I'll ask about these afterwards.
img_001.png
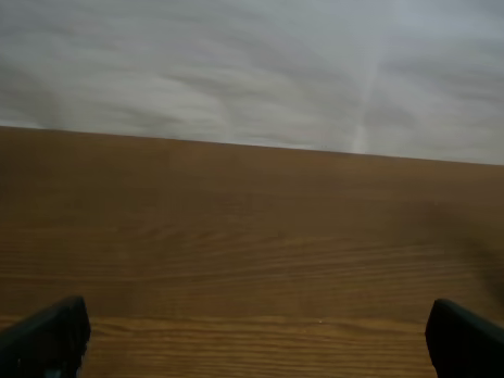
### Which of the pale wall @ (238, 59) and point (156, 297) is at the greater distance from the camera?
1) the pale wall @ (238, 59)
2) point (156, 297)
1

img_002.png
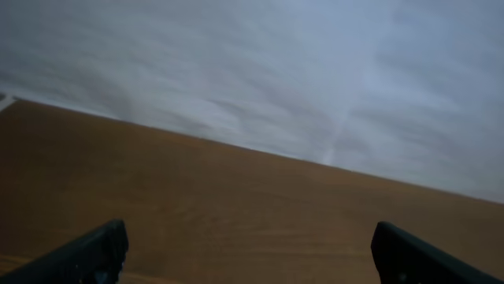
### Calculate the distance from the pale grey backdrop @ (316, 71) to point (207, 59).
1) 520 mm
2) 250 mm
2

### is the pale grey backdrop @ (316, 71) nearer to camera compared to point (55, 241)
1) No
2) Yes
1

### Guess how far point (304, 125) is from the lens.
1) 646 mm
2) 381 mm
1

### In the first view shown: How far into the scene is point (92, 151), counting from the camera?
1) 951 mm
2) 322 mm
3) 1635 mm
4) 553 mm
4

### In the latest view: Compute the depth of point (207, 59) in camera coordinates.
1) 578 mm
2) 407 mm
1

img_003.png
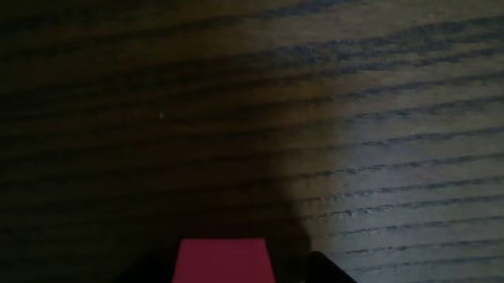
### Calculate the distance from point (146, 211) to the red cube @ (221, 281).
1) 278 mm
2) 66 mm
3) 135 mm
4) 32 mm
4

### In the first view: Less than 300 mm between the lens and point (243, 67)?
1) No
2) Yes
1

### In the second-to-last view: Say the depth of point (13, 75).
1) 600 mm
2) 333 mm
1

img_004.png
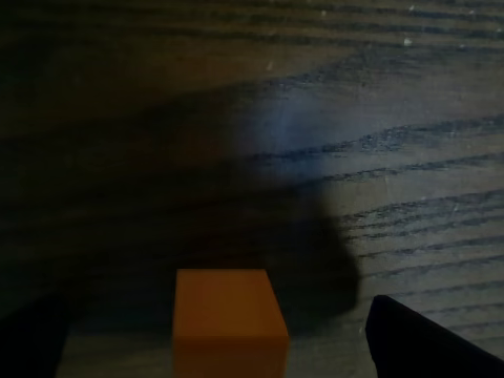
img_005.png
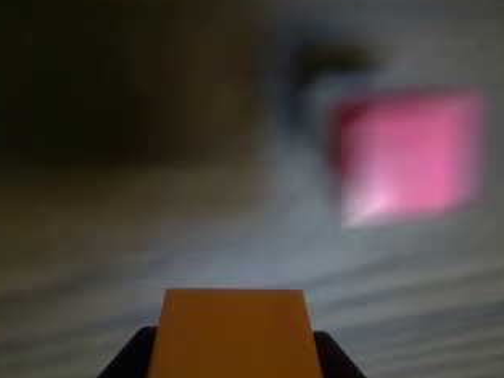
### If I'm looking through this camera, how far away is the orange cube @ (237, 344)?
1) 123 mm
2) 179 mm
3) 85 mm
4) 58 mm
3

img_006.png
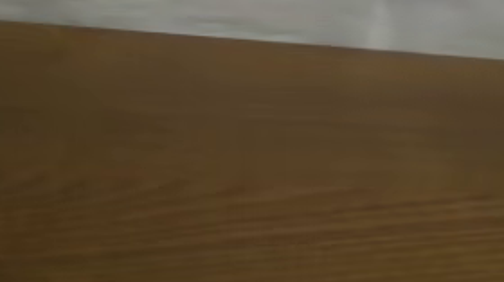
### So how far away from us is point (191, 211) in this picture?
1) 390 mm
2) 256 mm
1

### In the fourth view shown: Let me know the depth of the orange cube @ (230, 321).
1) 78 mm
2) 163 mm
1

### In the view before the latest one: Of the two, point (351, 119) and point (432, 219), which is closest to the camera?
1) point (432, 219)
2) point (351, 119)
2

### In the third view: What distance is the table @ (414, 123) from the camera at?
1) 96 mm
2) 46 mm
1

